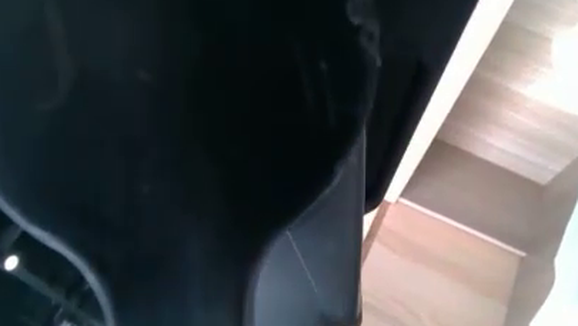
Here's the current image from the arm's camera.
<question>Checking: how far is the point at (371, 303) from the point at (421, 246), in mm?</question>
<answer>121 millimetres</answer>
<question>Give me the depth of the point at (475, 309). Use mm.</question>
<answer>706 millimetres</answer>
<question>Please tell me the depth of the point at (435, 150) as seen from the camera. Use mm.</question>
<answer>763 millimetres</answer>
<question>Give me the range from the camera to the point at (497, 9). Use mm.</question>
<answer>401 millimetres</answer>
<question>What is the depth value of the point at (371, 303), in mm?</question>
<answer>682 millimetres</answer>
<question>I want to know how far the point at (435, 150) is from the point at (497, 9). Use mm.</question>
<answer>385 millimetres</answer>
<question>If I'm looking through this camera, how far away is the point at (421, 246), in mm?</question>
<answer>717 millimetres</answer>
